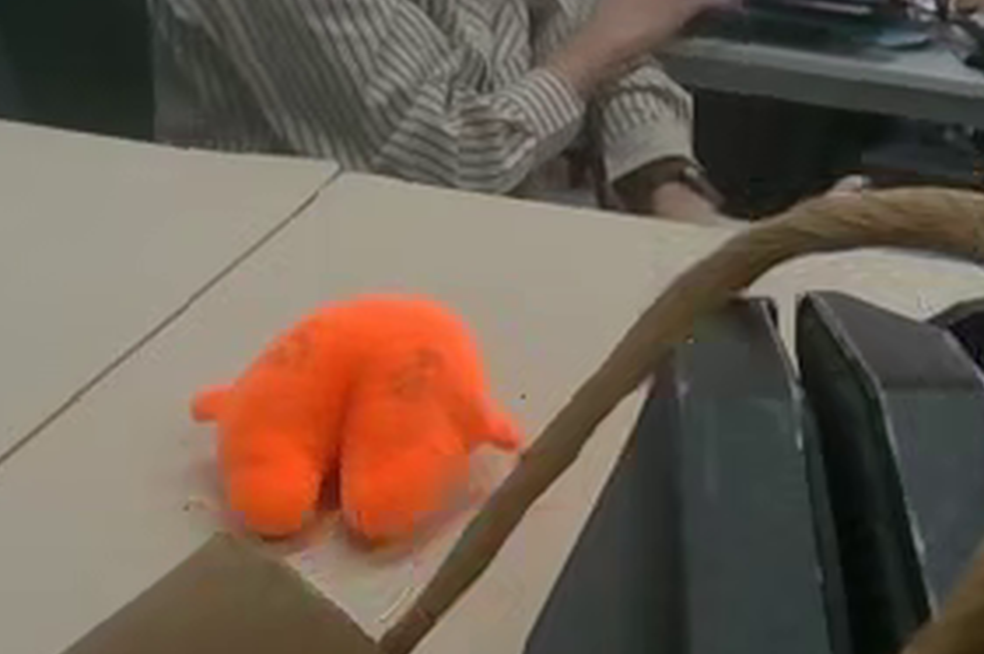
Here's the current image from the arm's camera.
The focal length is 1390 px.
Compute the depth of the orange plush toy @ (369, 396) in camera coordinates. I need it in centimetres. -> 48.3 centimetres.
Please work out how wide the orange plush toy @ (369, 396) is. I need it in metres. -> 0.105 metres.
